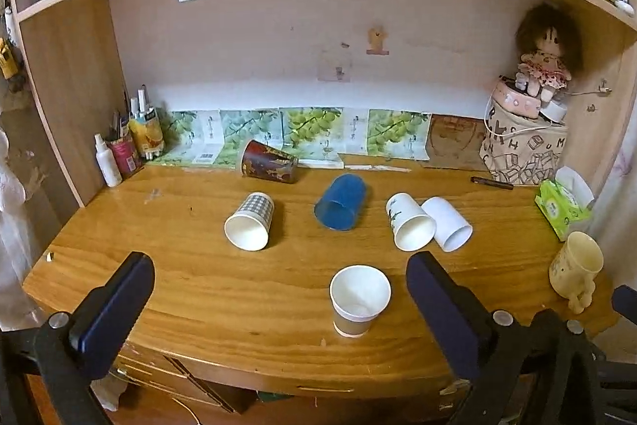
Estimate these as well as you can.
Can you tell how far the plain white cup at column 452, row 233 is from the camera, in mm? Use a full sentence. The distance from the camera to the plain white cup at column 452, row 233 is 409 millimetres.
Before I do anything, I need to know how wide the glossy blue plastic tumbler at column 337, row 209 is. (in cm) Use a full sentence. In reality, the glossy blue plastic tumbler at column 337, row 209 is 6.8 centimetres wide.
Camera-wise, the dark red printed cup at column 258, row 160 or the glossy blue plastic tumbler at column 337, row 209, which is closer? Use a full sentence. Checking the dark red printed cup at column 258, row 160 against the glossy blue plastic tumbler at column 337, row 209, the one with less depth is the glossy blue plastic tumbler.
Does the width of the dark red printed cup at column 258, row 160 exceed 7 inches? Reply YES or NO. NO
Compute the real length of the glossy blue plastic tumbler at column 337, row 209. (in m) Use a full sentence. Measured along its longest side, the glossy blue plastic tumbler at column 337, row 209 is about 0.109 metres.
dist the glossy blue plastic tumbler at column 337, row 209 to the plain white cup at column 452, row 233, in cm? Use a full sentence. As the crow flies, the glossy blue plastic tumbler at column 337, row 209 to the plain white cup at column 452, row 233 is 19.6 centimetres.
